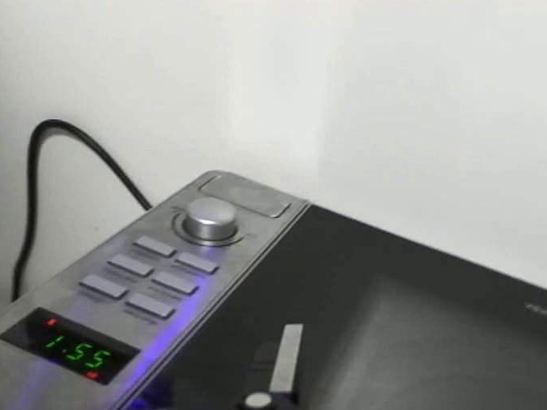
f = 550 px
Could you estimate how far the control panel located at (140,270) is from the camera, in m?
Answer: Around 0.298m.
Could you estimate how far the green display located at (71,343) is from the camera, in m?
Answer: Around 0.249m.
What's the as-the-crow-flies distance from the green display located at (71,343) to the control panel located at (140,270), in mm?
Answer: Around 60mm.
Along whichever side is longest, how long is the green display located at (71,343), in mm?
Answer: Around 53mm.
